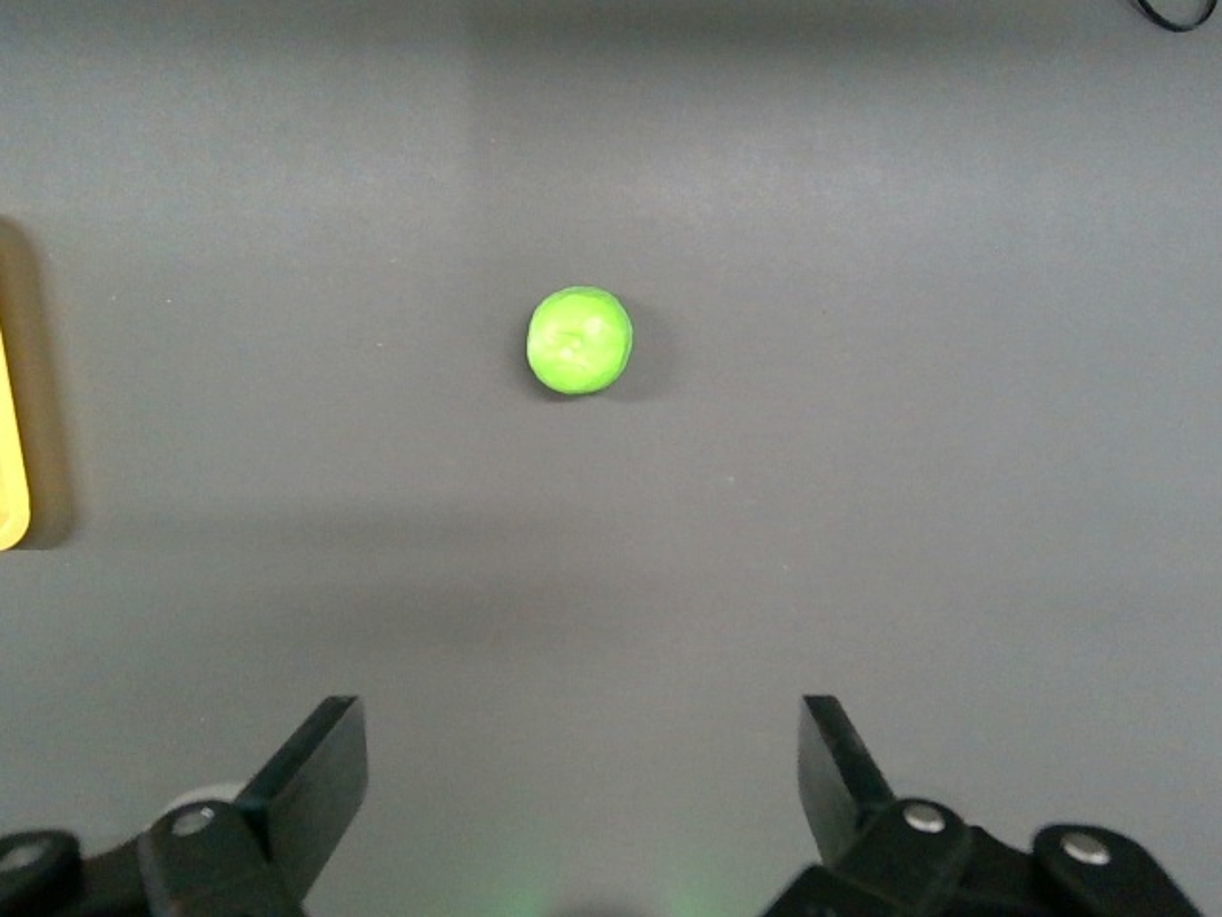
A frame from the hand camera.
The real-world width of the green ball is close to 2.7 in.
The depth at the green ball is 18.9 in.
